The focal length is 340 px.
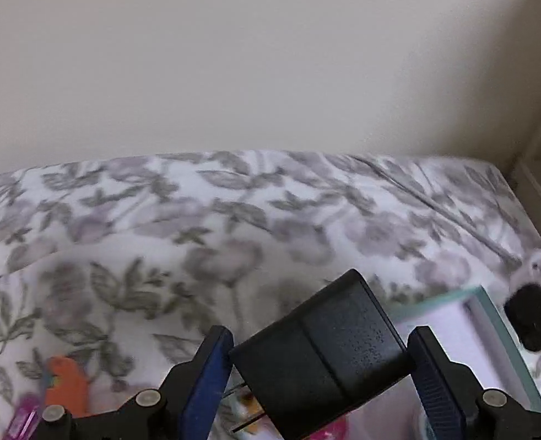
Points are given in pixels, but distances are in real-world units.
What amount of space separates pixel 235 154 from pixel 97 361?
0.271 m

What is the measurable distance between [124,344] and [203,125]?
10.05 inches

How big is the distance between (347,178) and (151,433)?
0.358 metres

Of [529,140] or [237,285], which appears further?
[529,140]

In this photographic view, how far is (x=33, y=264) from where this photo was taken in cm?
27.9

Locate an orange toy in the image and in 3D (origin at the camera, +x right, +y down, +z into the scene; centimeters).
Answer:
[65, 385], at (-15.6, 11.5, 19.4)

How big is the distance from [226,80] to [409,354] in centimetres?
33.9

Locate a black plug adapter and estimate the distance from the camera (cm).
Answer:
[325, 363], 9.4 cm

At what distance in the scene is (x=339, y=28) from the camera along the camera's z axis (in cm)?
32.3

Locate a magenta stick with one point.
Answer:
(16, 434)

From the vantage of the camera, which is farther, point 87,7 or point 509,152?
point 509,152

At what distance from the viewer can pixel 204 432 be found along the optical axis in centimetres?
7.4

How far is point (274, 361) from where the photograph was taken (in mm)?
95

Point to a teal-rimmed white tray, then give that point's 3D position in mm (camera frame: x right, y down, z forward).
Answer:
[495, 318], at (195, 85, 239)

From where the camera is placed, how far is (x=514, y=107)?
0.398 m

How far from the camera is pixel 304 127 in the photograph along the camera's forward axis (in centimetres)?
40.3

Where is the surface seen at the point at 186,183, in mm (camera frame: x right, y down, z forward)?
(-92, -40, 361)

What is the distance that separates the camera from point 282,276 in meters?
0.291

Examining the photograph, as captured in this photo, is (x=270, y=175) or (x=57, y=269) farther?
(x=270, y=175)

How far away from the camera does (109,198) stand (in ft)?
1.123

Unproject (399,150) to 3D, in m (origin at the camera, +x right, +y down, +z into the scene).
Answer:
(0.176, -0.100, 0.441)
